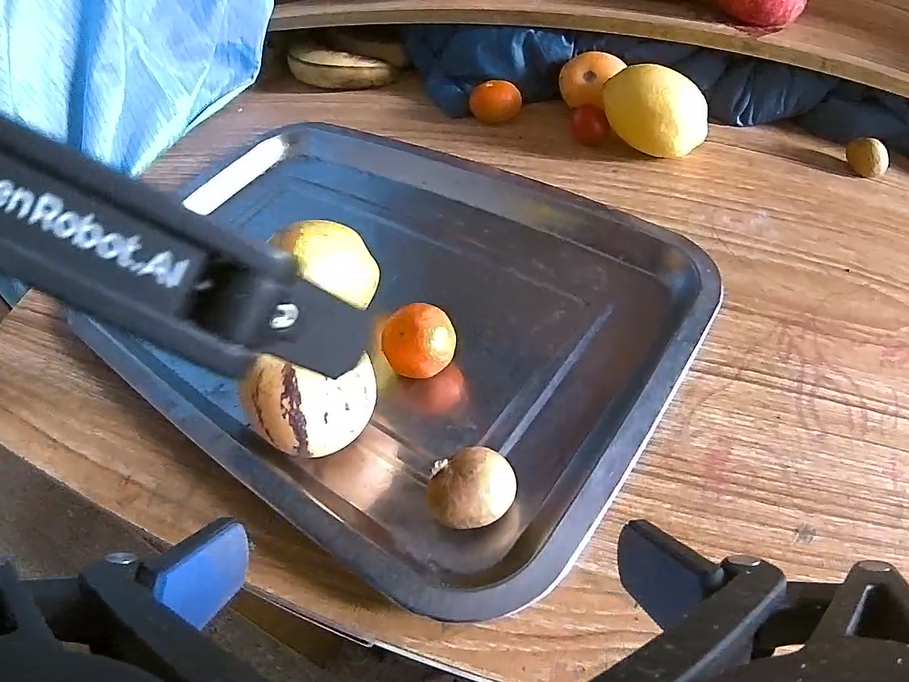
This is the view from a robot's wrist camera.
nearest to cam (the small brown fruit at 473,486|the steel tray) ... the small brown fruit
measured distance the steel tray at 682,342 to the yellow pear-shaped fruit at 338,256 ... 14.0cm
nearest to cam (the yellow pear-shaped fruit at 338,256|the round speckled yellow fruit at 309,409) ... the round speckled yellow fruit
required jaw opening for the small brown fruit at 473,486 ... 2.9cm
